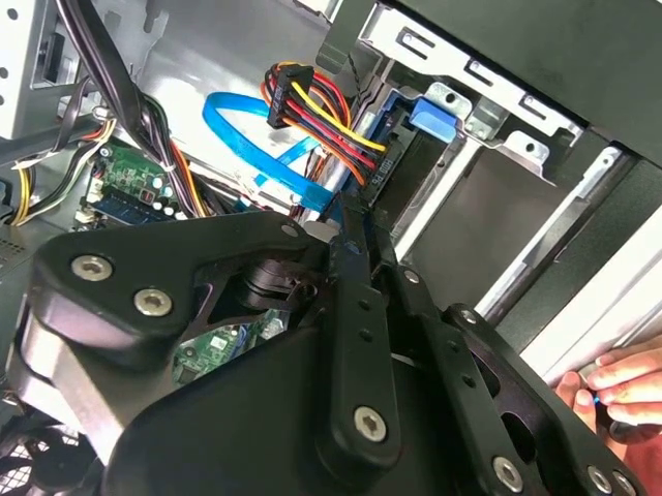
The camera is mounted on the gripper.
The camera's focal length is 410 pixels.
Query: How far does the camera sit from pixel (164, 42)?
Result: 28.4 centimeters
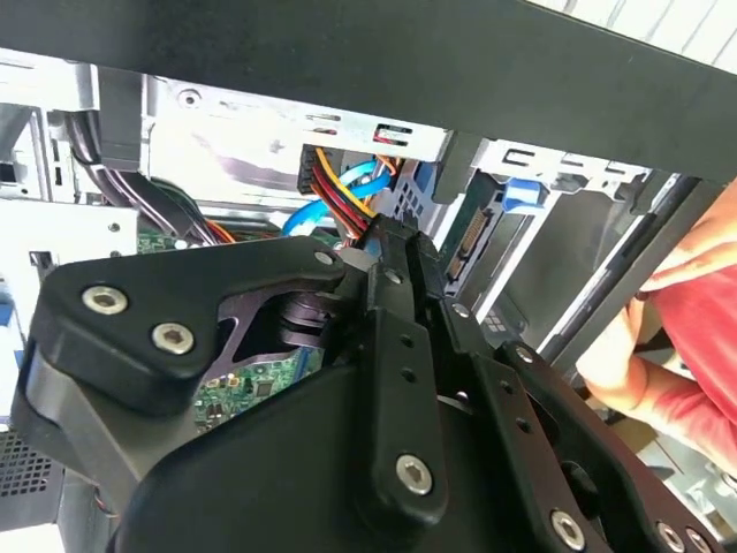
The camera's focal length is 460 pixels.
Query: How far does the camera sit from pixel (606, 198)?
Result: 22.1 centimeters
